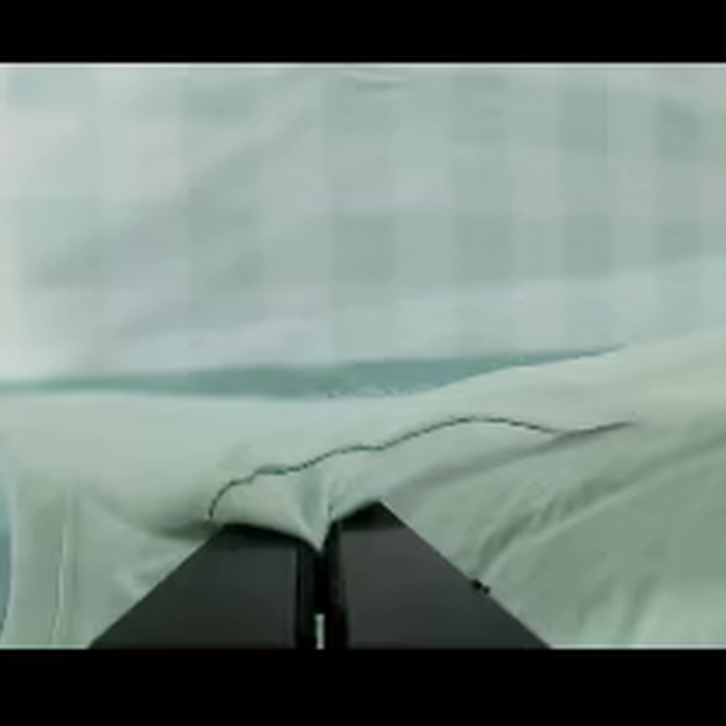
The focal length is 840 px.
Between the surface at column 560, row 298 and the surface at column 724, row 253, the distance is 13.7 centimetres.
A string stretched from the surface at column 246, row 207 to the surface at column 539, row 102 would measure 19.3 centimetres.
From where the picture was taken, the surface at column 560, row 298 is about 49.4 centimetres away.
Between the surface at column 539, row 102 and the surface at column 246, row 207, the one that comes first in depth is the surface at column 246, row 207.
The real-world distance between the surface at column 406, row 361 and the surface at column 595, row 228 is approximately 15.1 centimetres.
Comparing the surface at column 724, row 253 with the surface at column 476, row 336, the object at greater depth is the surface at column 724, row 253.
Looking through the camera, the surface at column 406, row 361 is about 44.9 centimetres away.
